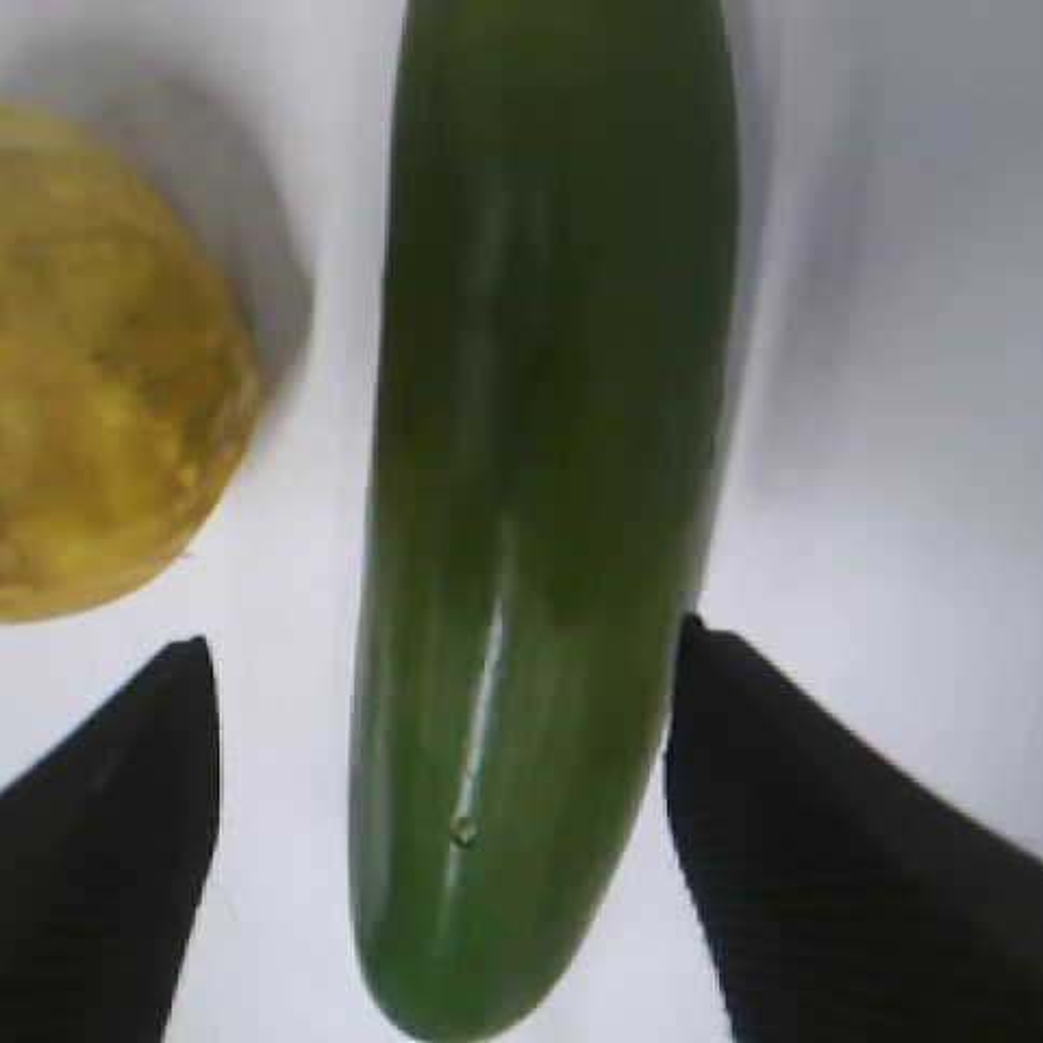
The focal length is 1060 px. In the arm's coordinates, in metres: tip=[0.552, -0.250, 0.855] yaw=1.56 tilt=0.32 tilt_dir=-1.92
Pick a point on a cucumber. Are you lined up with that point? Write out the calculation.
Cucumber: at (559, 281)
Where the gripper would land: (489, 626)
Error right in the picture ≈ 0.008 m
Error up in the picture ≈ 0.045 m
Picture right, in the arm's axes = (cos(yaw), sin(yaw)) = (cos(1.56), sin(1.56)) = (0.011, 1.000)
Picture up, in the arm's axes = (-sin(yaw), cos(yaw)) = (-1.000, 0.011)
Move = error right × picture right + error up × picture up = 0.008 × (0.011, 1.000) + 0.045 × (-1.000, 0.011) = (-0.045, 0.008) m
Target = tip + move = (0.552, -0.250) + (-0.045, 0.008) = (0.507, -0.242) m
Distance to move = √((-0.045)² + 0.008²) = 0.046 m
Lined up (within 0.02 m)? 0.046 ≥ 0.02, so no
